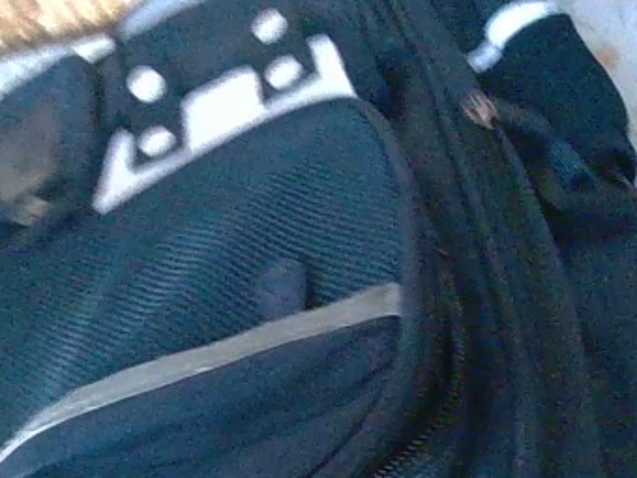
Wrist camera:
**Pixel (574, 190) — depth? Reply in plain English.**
From the look of it, pixel (574, 190) is 25.5 cm from the camera.

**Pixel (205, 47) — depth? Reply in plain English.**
From the look of it, pixel (205, 47) is 33.2 cm from the camera.

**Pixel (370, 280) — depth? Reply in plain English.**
From the look of it, pixel (370, 280) is 17.7 cm from the camera.

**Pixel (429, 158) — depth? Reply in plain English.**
From the look of it, pixel (429, 158) is 23.7 cm from the camera.

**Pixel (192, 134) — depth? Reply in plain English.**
From the look of it, pixel (192, 134) is 29.7 cm from the camera.

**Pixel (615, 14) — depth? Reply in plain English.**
From the look of it, pixel (615, 14) is 40.9 cm from the camera.

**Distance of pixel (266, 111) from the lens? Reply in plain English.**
The depth of pixel (266, 111) is 28.1 cm.

